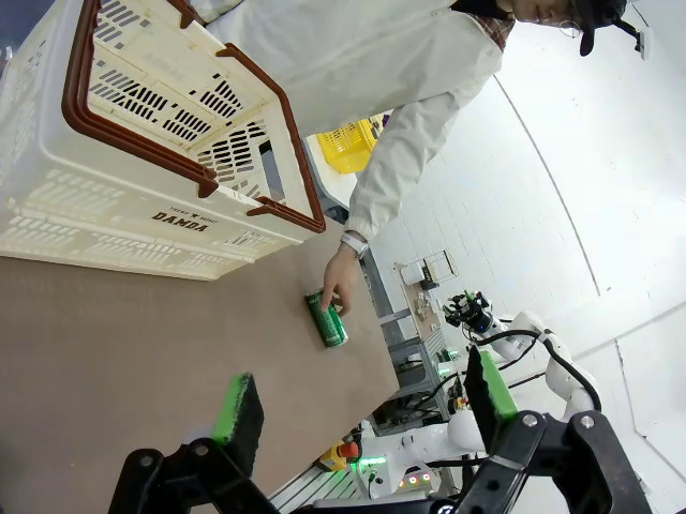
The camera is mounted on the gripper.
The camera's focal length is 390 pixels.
Input: Is distance camera to the spot at <525, 280> smaller than 9600 millimetres?
Output: Yes.
Input: I wonder if the basket located at <129, 203> is further away from the camera than the can located at <327, 319>.
Output: No.
Input: Okay, the spot at <427, 443> versus the spot at <388, 164>: which one's closer to the camera?
Output: The spot at <388, 164>.
Input: what depth is the spot at <108, 427> at
Use millimeters.
Output: 323 millimetres.
